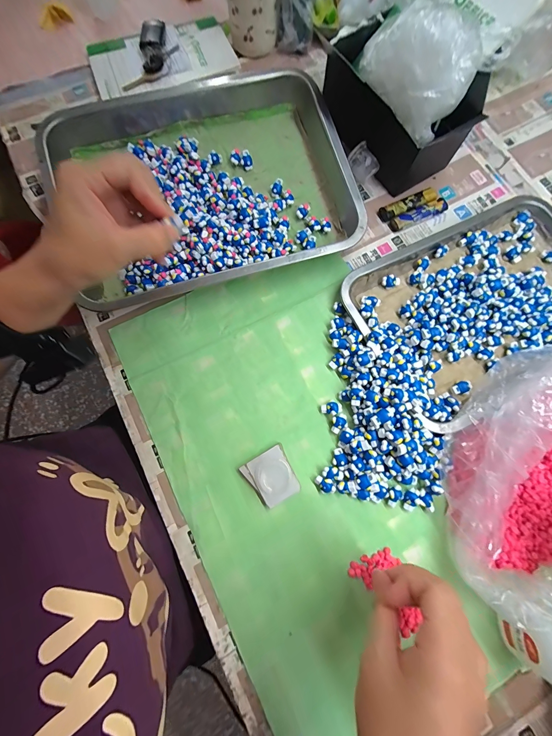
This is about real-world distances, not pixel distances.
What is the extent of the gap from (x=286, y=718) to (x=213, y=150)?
59.9 cm

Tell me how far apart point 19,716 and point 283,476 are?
0.202 m

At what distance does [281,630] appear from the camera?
0.847ft

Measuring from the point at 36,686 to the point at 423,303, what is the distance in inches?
16.15

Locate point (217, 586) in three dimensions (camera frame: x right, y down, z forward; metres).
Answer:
(-0.056, 0.211, 0.266)

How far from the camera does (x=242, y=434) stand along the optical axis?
299 mm

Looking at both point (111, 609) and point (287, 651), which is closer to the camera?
point (111, 609)

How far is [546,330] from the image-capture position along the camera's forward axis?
0.325 m

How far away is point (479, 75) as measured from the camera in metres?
0.312

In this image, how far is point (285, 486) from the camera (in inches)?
10.89

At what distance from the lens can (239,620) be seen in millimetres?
259

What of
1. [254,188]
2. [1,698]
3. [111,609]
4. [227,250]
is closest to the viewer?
[1,698]

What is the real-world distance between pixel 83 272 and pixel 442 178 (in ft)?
1.529

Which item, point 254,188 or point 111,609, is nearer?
point 111,609

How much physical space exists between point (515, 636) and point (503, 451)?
163 millimetres

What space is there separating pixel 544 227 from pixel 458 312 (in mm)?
193

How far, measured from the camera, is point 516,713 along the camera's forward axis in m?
0.247

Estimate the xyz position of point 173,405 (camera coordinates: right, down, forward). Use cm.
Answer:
(-11.5, 4.2, 31.0)

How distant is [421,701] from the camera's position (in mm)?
151

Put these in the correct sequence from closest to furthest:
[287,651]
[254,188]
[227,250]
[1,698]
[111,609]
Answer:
[1,698] → [111,609] → [287,651] → [227,250] → [254,188]

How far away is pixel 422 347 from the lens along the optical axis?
11.92 inches

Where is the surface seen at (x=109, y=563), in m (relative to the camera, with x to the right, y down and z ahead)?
(-0.100, 0.118, 0.166)
